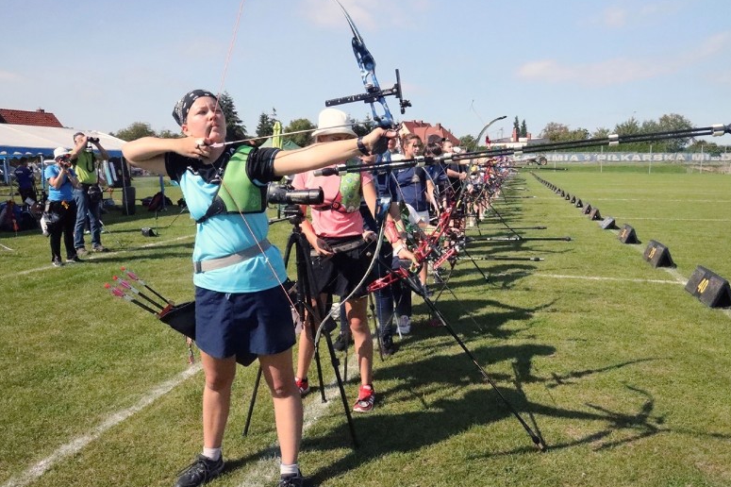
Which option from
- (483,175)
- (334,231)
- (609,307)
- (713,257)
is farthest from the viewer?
(483,175)

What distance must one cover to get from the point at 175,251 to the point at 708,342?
8.33m

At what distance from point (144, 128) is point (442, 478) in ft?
224

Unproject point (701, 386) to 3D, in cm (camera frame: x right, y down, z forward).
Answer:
(233, 99, 375)

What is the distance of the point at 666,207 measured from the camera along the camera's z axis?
17.0 m

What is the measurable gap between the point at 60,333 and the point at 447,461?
3.96 meters

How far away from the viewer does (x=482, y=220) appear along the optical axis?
14204 millimetres

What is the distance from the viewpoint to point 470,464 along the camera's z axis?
2.86m

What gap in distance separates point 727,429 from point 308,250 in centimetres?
266

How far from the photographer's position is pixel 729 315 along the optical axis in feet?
17.4

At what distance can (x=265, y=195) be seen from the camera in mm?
2367

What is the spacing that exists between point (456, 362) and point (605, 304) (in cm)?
248

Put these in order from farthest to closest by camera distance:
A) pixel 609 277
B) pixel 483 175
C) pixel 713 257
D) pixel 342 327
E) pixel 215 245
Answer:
1. pixel 483 175
2. pixel 713 257
3. pixel 609 277
4. pixel 342 327
5. pixel 215 245

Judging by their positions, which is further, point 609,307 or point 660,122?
point 660,122

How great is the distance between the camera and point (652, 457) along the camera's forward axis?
2.89 metres

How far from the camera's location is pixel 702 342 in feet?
15.1

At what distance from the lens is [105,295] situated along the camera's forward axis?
644 centimetres

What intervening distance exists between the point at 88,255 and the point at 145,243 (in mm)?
1519

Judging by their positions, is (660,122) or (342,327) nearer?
(342,327)

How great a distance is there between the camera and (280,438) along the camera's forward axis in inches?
102

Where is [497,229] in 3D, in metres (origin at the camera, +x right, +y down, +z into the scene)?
(3.08, -0.32, 12.48)

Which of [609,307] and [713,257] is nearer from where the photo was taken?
[609,307]

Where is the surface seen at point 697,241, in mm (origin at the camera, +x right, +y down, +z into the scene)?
(6262, -46, 10155)
